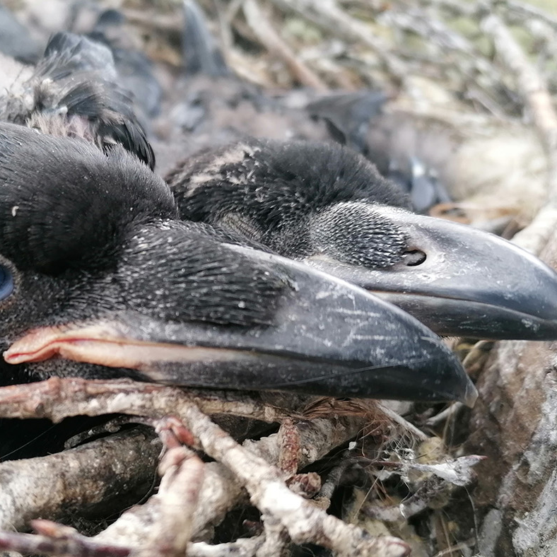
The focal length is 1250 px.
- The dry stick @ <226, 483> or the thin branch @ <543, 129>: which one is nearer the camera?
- Pretty sure it's the dry stick.
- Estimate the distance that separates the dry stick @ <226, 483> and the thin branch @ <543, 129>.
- Somewhere around 8.0 in.
